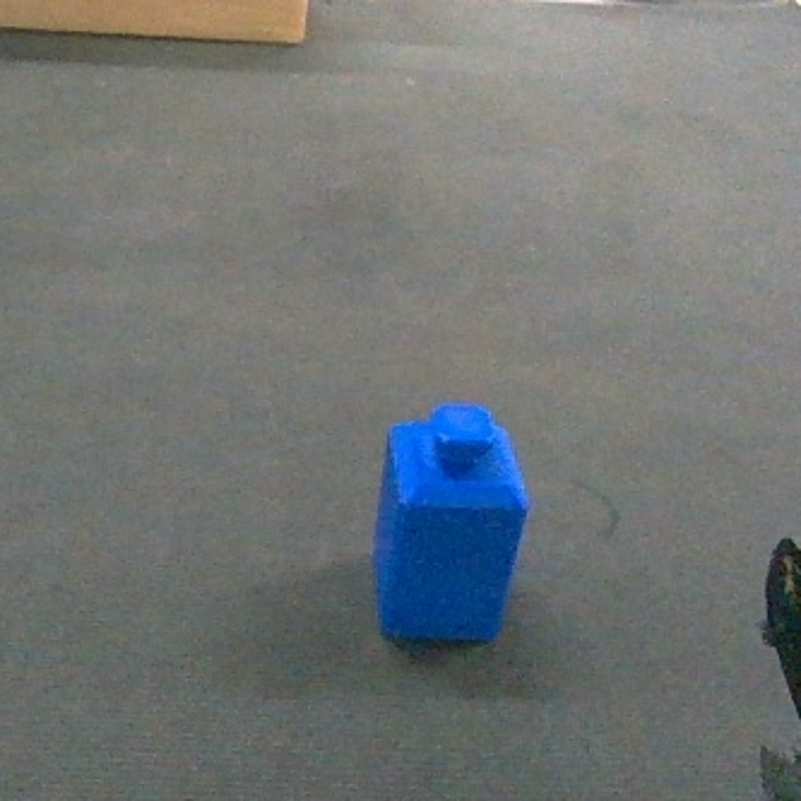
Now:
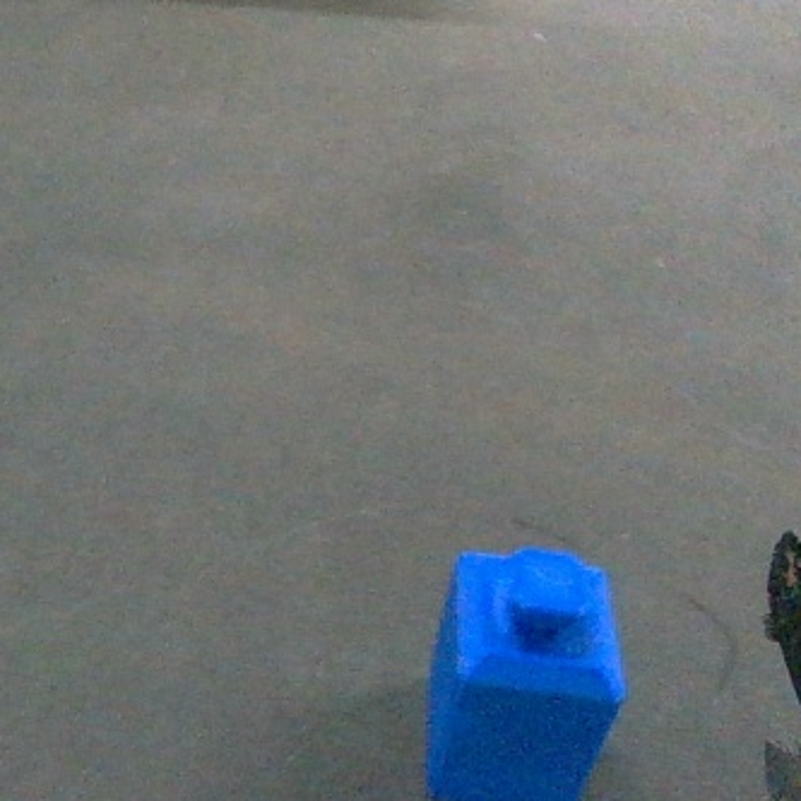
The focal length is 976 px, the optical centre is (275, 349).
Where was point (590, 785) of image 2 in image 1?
[511, 614]
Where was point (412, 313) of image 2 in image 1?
[326, 296]
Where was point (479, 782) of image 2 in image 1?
[423, 608]
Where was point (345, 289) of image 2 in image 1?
[266, 281]
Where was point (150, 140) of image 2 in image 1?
[75, 176]
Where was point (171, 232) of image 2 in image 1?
[106, 246]
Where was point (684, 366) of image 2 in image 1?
[558, 321]
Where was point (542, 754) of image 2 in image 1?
[470, 569]
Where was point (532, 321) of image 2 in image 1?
[429, 295]
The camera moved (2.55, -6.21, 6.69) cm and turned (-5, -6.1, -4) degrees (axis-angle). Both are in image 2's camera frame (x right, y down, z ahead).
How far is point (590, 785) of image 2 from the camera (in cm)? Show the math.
Match in image 1: (511, 614)
Lens distortion: small
Without the rotation = (511, 614) rotated by (5, 6.1, 4) degrees = (602, 551)
Shift in y = 551 - 785 = -234 px
Pixels from centre = 551 - 349 = 202 px
Depth = (focal length * move down - pixels from centre * move ahead) / shift = (976 * (-6.21) - 202 * 6.69) / (-234) = (-6060.96 - 1351.38) / (-234) = -7412.34 / (-234) = 31.7 cm
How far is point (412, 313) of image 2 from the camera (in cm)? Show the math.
Match in image 1: (326, 296)
Lens distortion: small
Without the rotation = (326, 296) rotated by (5, 6.1, 4) degrees = (439, 216)
Shift in y = 216 - 313 = -97 px
Pixels from centre = 216 - 349 = -133 px
Depth = (focal length * move down - pixels from centre * move ahead) / shift = (976 * (-6.21) - (-133) * 6.69) / (-97) = (-6060.96 - (-889.77)) / (-97) = -5171.19 / (-97) = 53.3 cm
